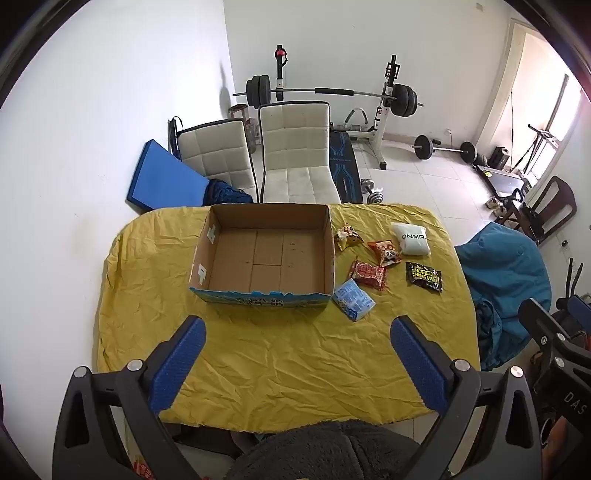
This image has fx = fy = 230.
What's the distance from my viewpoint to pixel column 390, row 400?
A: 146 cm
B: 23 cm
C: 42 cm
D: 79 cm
C: 42 cm
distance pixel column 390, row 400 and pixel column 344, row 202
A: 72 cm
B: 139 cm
B: 139 cm
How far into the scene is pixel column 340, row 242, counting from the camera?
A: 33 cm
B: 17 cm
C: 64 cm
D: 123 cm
C: 64 cm
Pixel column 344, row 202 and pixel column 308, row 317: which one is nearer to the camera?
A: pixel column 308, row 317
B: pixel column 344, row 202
A: pixel column 308, row 317
